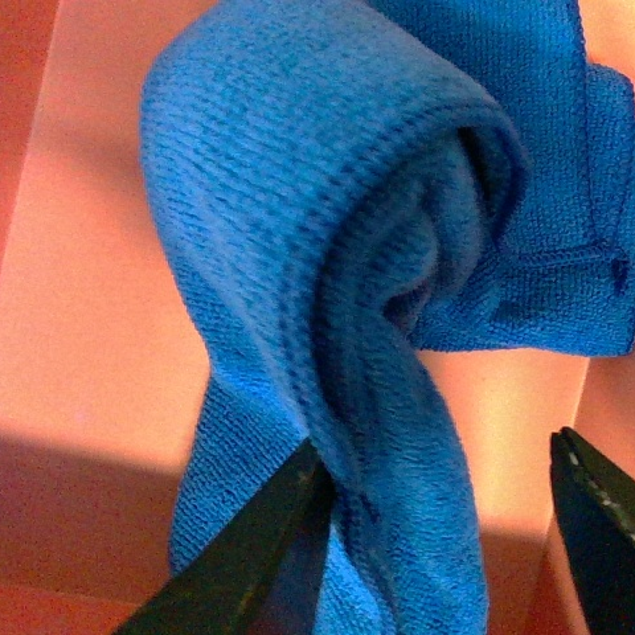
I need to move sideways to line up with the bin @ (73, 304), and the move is 11 cm left.
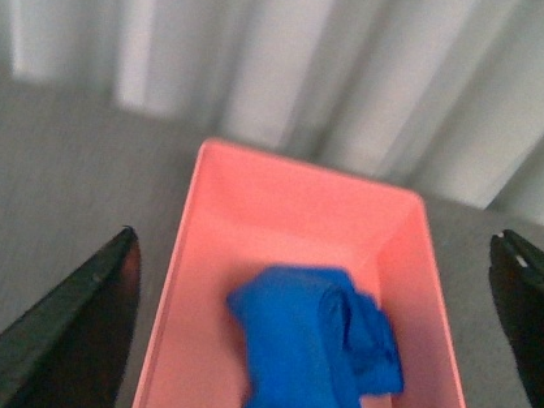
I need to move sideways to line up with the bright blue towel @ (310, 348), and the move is 3 cm right.
